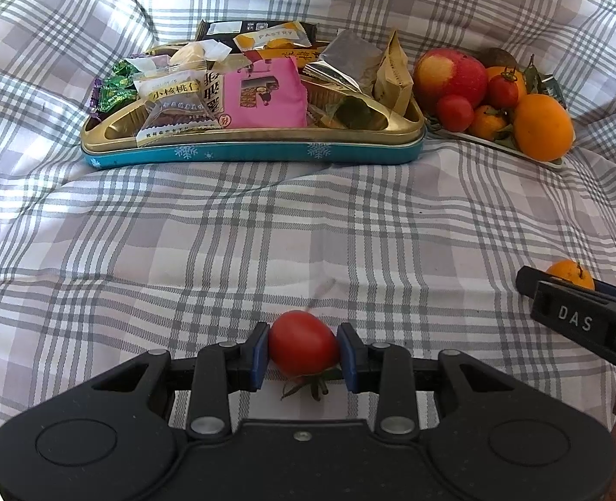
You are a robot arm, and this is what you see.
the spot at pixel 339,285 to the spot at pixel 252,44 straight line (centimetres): 26.8
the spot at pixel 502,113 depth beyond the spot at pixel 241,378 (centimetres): 15.6
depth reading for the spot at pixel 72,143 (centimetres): 23.5
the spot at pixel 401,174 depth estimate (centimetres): 23.4
